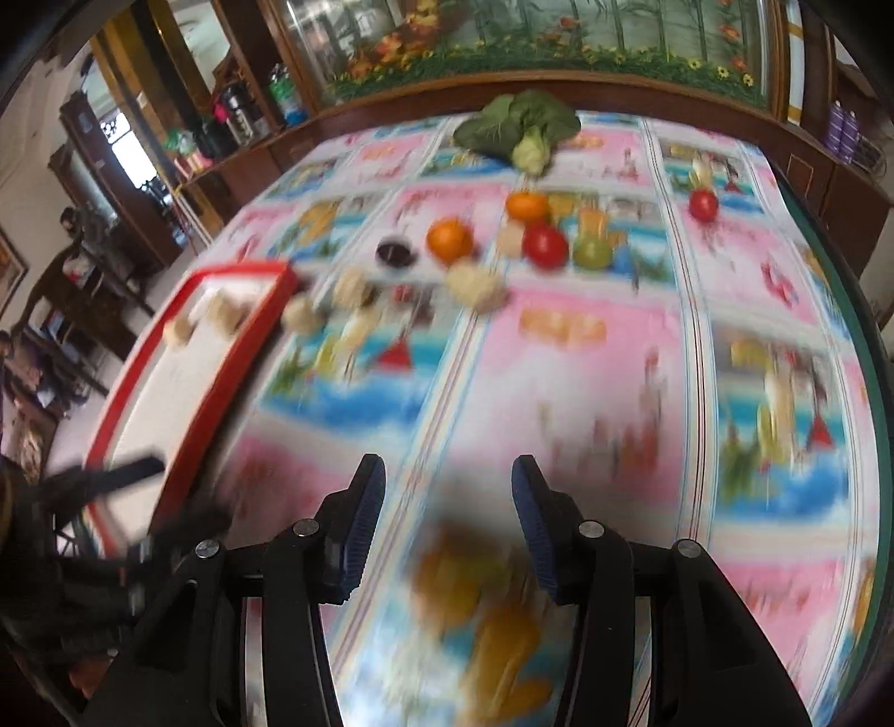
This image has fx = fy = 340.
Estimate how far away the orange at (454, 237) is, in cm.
22.4
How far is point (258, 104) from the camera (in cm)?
101.0
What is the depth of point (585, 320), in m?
0.191
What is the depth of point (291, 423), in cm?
20.1
